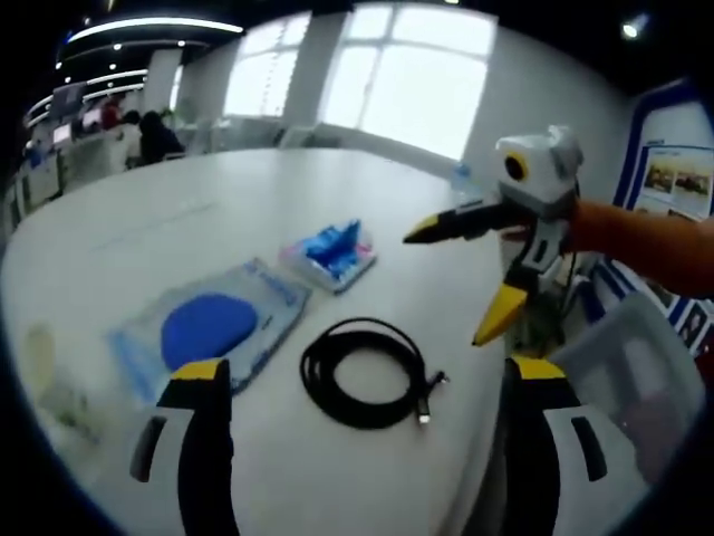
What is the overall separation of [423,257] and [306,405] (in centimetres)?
34.0

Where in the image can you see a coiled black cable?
(363, 372)

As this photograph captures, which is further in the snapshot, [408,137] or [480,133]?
[408,137]

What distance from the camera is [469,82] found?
1.59 m

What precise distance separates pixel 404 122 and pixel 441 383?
2.42 meters

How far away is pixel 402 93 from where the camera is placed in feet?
6.37

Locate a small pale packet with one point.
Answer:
(50, 374)

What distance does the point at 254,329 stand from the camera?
0.20 meters

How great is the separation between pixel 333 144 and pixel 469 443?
2.83 metres

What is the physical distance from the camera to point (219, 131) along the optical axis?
2.16 meters

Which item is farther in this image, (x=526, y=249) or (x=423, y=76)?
(x=423, y=76)

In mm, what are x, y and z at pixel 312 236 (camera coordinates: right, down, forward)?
(-92, -45, 398)

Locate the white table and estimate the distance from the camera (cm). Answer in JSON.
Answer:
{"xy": [167, 212], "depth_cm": 34.0}

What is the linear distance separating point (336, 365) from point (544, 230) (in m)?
0.22

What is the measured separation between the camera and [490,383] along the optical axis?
0.21 m

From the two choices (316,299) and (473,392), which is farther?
(316,299)

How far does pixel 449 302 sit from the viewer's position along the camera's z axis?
0.33 metres

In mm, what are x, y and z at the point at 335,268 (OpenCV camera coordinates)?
(-41, 8, 311)

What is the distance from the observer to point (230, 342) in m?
0.18

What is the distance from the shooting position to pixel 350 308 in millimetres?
275

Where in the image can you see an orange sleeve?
(642, 240)
